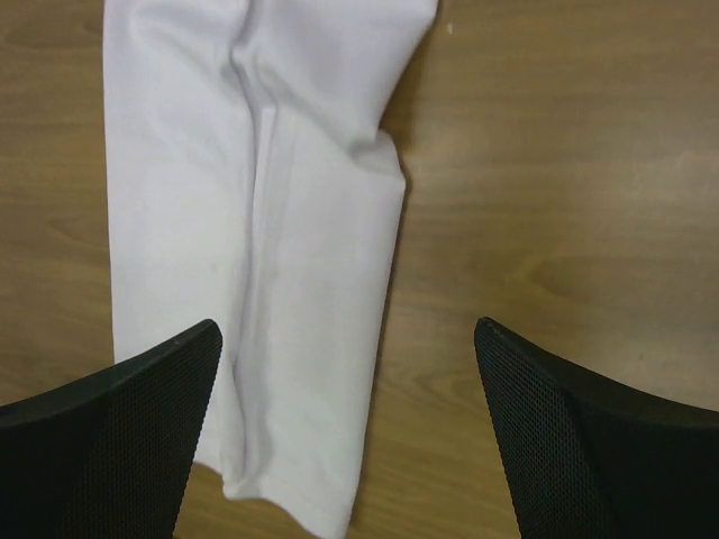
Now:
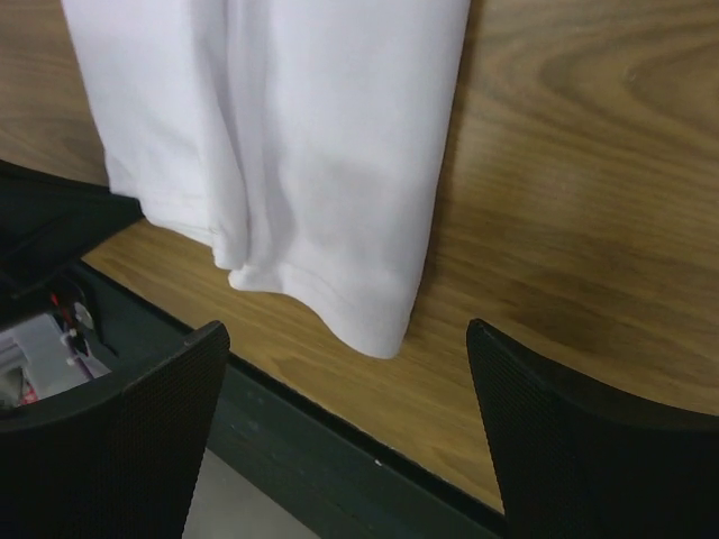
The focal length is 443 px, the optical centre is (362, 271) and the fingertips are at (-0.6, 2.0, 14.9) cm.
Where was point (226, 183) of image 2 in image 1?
[232, 421]
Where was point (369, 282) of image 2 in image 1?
[322, 485]
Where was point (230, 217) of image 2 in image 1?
[234, 445]
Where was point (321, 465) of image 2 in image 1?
out of view
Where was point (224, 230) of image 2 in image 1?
[230, 457]
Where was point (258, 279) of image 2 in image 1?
[248, 488]
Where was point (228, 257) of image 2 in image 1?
[232, 476]
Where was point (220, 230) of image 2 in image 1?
[227, 457]
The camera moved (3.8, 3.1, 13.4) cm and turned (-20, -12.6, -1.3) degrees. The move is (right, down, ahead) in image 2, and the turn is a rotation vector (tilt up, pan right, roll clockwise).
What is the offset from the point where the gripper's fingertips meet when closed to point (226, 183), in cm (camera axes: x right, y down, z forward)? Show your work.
Same point in image 1: (232, 421)
Lens distortion: small
Without the rotation = (232, 421) rotated by (20, 12.6, 1.3) degrees = (336, 256)
Parallax in x = 336 - 226 = 110 px
Pixels from centre = 336 - 362 = -26 px
Depth = (focal length · move right - pixels from centre · move ahead) / parallax = (443 · 3.8 - (-26) · 13.4) / 110 = (1683.4 - (-348.4)) / 110 = 2031.8 / 110 = 18.5 cm
Right of the camera = (x - centre x) · depth / focal length = (226 - 362) · 18.5 / 443 = -5.7 cm
Down from the camera = (y - centre y) · depth / focal length = (183 - 271) · 18.5 / 443 = -3.7 cm
From the fingertips = (right, down, depth) - fingertips = (-5.7, -3.7, 18.5) - (-0.6, 2.0, 14.9) = (-5.1, -5.7, 3.6) cm
Would closing now pinch that exact spot? no
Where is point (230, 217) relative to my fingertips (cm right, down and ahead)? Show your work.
Same point in image 1: (234, 445)
Lens distortion: small
Without the rotation = (234, 445) rotated by (20, 12.6, 1.3) degrees = (339, 277)
Parallax in x = 339 - 230 = 109 px
Pixels from centre = 339 - 362 = -23 px
Depth = (focal length · move right - pixels from centre · move ahead) / parallax = (443 · 3.8 - (-23) · 13.4) / 109 = (1683.4 - (-308.2)) / 109 = 1991.6 / 109 = 18.3 cm
Right of the camera = (x - centre x) · depth / focal length = (230 - 362) · 18.3 / 443 = -5.5 cm
Down from the camera = (y - centre y) · depth / focal length = (217 - 271) · 18.3 / 443 = -2.2 cm
From the fingertips = (right, down, depth) - fingertips = (-5.5, -2.2, 18.3) - (-0.6, 2.0, 14.9) = (-4.9, -4.2, 3.4) cm
Would closing now pinch that exact spot? no
